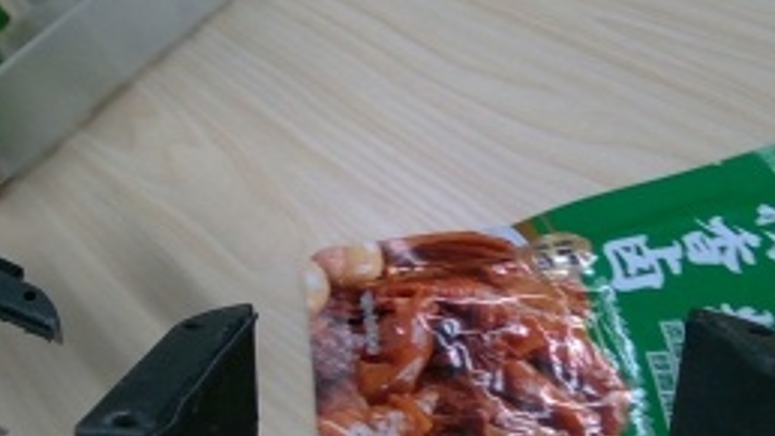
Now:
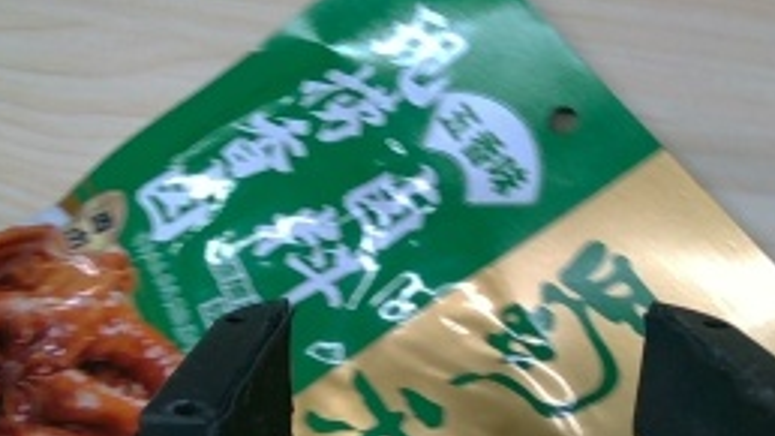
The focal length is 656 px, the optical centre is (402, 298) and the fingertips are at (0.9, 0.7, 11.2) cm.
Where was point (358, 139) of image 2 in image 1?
out of view
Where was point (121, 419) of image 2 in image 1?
[568, 416]
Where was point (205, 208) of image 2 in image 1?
[661, 277]
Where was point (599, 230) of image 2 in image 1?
out of view
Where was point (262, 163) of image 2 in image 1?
[715, 258]
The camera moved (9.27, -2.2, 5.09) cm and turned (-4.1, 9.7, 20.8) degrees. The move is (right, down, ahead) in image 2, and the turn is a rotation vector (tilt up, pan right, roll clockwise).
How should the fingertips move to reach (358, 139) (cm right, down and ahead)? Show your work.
In image 1: out of view, so can't triangulate
Depth by eye ≈ 17.9 cm
Right of the camera = (x - centre x) * depth / focal length = (358 - 402) * 17.9 / 656 = -1.2 cm
Down from the camera = (y - centre y) * depth / focal length = (139 - 298) * 17.9 / 656 = -4.3 cm
From the fingertips = (right, down, depth) - fingertips = (-1.2, -4.3, 17.9) - (0.9, 0.7, 11.2) = (-2.1, -5.0, 6.7) cm
Between the fingers? no
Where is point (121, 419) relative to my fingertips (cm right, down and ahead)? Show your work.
In image 1: (568, 416)
Lens distortion: small
Without the rotation = (568, 416) rotated by (4.1, -9.7, -20.8) degrees = (476, 322)
Disparity in x = 476 - 121 = 355 px
Pixels from centre = 476 - 402 = 74 px
Depth = (focal length * move right - pixels from centre * move ahead) / disparity = (656 * 9.27 - 74 * 5.09) / 355 = (6081.12 - 376.66) / 355 = 5704.46 / 355 = 16.1 cm
Right of the camera = (x - centre x) * depth / focal length = (121 - 402) * 16.1 / 656 = -6.9 cm
Down from the camera = (y - centre y) * depth / focal length = (419 - 298) * 16.1 / 656 = 3.0 cm
From the fingertips = (right, down, depth) - fingertips = (-6.9, 3.0, 16.1) - (0.9, 0.7, 11.2) = (-7.8, 2.3, 4.9) cm
Between the fingers? no
